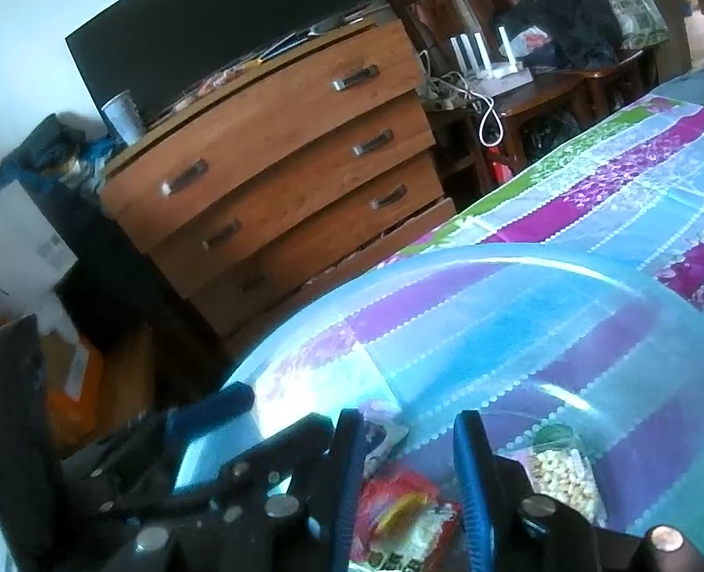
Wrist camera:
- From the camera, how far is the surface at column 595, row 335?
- 34cm.
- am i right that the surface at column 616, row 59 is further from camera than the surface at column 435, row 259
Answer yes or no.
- Yes.
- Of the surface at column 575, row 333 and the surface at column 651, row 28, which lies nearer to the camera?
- The surface at column 575, row 333.
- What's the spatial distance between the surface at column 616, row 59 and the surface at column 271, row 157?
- 130cm.
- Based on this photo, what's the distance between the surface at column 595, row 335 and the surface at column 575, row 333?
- 2cm.
